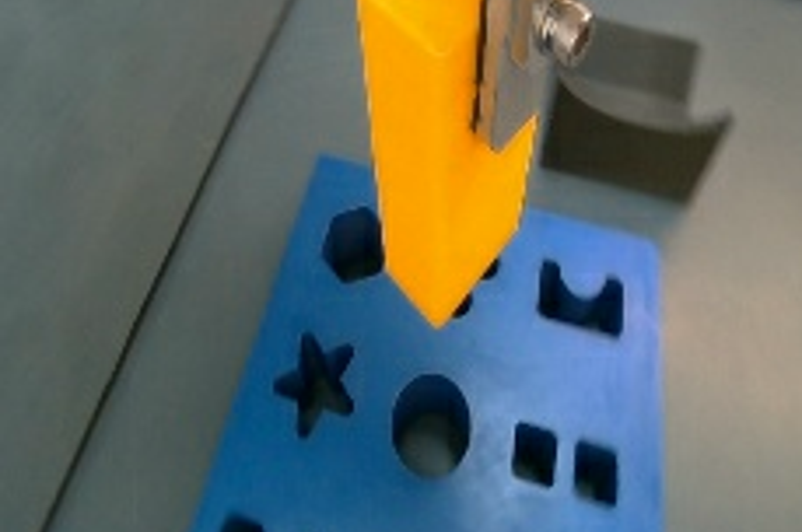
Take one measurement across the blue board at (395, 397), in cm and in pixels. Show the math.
Physical size ≈ 23.2 cm
Endpoints: (236, 397), (660, 397)
Apparent size = 660 - 236 = 424 px
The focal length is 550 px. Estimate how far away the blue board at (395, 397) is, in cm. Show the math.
Distance from the camera = focal length * physical size / apparent size = 550 * 23.2 / 424 = 30.1 cm
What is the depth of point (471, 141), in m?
0.15
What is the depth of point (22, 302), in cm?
30.5
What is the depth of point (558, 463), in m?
0.28
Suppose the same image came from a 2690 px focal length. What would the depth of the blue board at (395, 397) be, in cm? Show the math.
Distance from the camera = focal length * physical size / apparent size = 2690 * 23.2 / 424 = 147.2 cm
